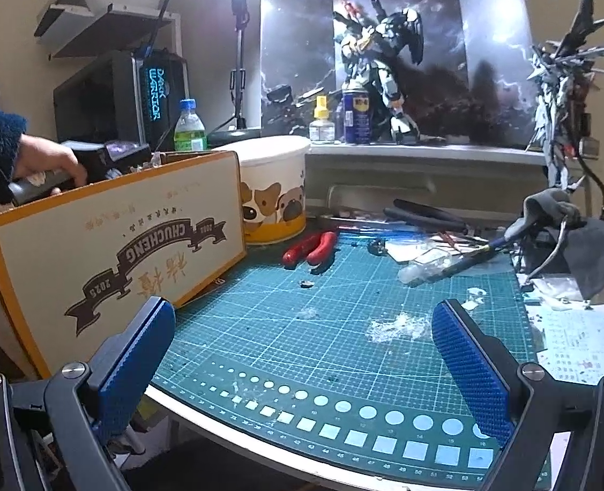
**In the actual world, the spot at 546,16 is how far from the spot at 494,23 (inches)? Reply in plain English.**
5.8 in or so.

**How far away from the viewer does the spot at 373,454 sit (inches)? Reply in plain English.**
Approximately 6.8 in.

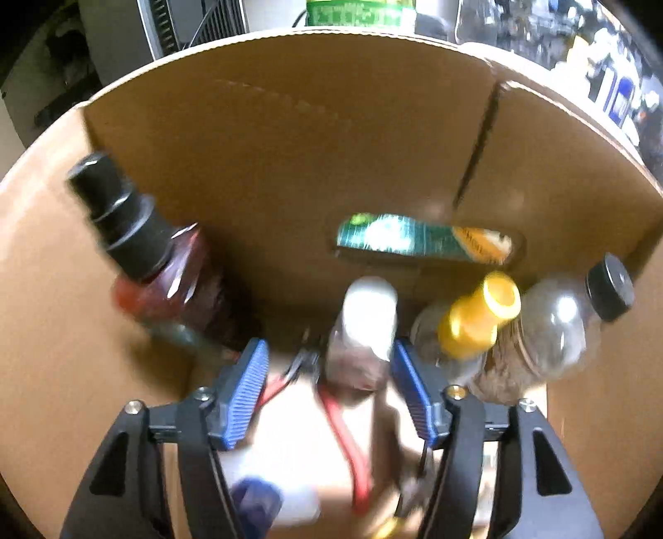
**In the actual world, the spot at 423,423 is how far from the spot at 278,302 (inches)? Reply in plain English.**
4.2 in or so.

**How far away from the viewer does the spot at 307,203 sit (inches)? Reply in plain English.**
Approximately 3.3 in.

